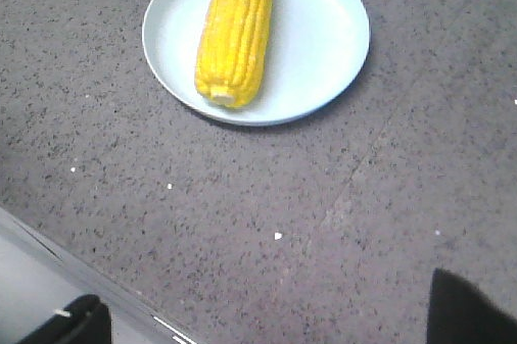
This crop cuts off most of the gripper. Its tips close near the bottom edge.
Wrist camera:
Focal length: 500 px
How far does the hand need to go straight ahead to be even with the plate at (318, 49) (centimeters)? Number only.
34.3
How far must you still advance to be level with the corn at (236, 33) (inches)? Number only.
11.6
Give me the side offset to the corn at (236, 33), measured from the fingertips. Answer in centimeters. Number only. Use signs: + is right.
-2.5
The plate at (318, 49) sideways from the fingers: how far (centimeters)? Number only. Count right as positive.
4.1
